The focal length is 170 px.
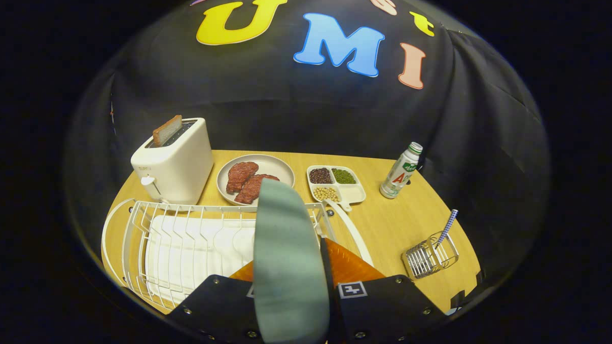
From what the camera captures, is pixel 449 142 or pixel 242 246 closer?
pixel 242 246

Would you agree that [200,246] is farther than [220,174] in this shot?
No

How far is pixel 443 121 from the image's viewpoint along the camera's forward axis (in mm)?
665

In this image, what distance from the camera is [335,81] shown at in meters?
0.54

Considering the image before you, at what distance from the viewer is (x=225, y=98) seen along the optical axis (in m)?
0.49

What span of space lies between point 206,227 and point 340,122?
62.8cm

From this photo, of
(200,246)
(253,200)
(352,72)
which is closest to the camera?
(200,246)

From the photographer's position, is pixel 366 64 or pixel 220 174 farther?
pixel 366 64

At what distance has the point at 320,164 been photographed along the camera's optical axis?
52.1 centimetres

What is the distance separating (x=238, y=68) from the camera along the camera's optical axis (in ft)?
1.40

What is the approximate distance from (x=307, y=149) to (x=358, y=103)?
315mm

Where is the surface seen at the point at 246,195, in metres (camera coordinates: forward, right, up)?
(0.340, -0.128, -0.058)

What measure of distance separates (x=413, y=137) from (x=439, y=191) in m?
0.39

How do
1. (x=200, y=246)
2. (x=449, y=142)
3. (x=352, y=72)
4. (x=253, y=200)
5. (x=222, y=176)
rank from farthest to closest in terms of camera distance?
1. (x=449, y=142)
2. (x=352, y=72)
3. (x=222, y=176)
4. (x=253, y=200)
5. (x=200, y=246)

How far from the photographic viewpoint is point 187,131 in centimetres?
27.7

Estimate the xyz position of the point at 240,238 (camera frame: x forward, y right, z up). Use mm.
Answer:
(269, -124, -142)

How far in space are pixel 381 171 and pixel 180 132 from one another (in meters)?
0.61

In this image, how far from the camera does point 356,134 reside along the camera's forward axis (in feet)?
2.31

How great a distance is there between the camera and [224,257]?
22.9cm

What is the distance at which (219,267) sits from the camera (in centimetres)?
20.9

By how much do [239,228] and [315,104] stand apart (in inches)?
21.28

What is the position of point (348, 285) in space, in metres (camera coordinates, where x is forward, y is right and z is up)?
(0.059, 0.020, -0.062)

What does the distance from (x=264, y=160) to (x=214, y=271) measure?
1.170 feet
